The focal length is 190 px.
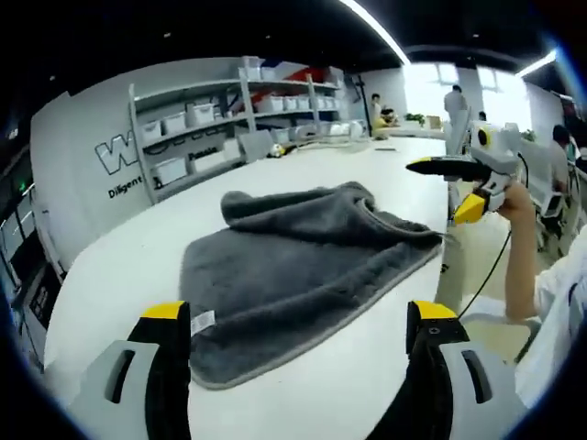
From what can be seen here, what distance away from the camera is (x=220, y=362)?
0.458 ft

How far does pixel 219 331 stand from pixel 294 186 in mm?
492

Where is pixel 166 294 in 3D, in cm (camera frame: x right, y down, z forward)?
(-21.6, 12.4, 25.0)

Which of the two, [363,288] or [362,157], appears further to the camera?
[362,157]

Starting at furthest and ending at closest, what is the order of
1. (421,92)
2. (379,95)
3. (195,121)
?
(379,95)
(421,92)
(195,121)

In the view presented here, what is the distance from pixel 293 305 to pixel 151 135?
94.14 inches

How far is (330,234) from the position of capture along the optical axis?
298 mm

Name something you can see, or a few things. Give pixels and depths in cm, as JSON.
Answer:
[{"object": "grey towel", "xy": [304, 267], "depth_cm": 26.0}, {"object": "small white label", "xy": [203, 321], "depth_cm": 18.7}]

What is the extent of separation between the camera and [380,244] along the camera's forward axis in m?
0.257

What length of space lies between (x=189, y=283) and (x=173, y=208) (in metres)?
0.598

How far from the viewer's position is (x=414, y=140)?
1.243 metres

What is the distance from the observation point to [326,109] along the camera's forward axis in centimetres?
354.7

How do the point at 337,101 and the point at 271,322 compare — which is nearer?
the point at 271,322

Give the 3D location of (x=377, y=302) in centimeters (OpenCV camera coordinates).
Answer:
(8.9, 9.3, 18.9)

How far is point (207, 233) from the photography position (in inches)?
16.59

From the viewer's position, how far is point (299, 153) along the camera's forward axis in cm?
125.4

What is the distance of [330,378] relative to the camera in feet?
0.414

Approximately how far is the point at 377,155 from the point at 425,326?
92.5cm
